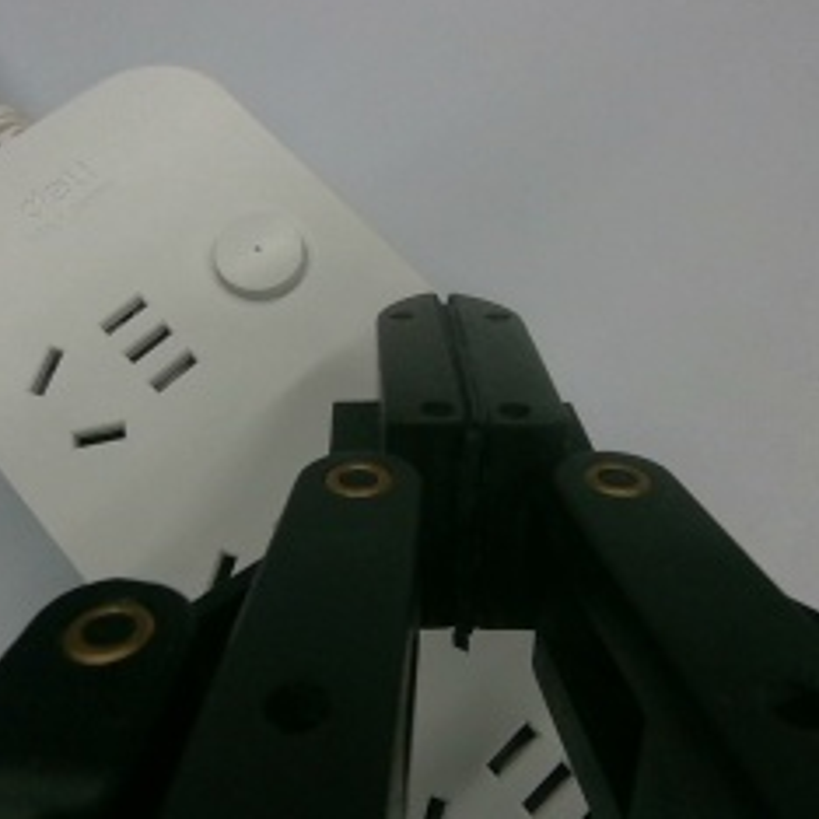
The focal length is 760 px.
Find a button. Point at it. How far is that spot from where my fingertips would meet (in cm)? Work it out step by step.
Where the fingertips would meet: at (460, 413), depth ≈ 11.2 cm
Button: at (260, 257), depth ≈ 11.9 cm
Ahead = object depth - fingertip depth = 11.9 - 11.2 = 0.7 cm
Right of the fingertips ≈ -3.0 cm
Down from the fingertips ≈ -2.4 cm
Straight-line distance = sqrt(ahead^2 + right^2 + down^2) = sqrt(0.7^2 + (-3.0)^2 + (-2.4)^2) = 3.9 cm
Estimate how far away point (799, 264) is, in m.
0.159
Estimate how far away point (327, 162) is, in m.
0.167
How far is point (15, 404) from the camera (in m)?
0.113
